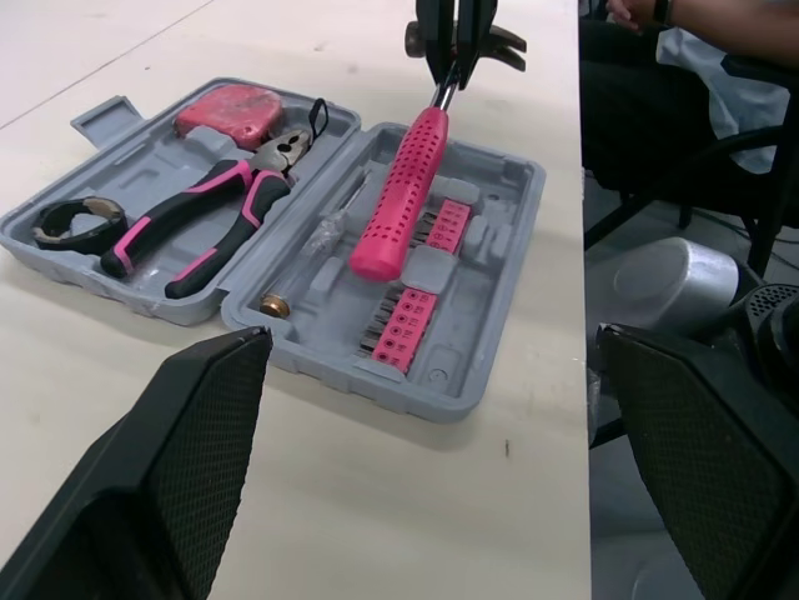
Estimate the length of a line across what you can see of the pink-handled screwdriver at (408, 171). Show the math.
Physical size ≈ 2.0 cm
Edge pixels: (392, 164), (431, 181)
Size in pixels = √((431 - 392)² + (181 - 164)²) = 43 px
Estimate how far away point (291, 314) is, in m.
0.223
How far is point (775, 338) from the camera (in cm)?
26.0
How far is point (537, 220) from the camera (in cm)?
30.6
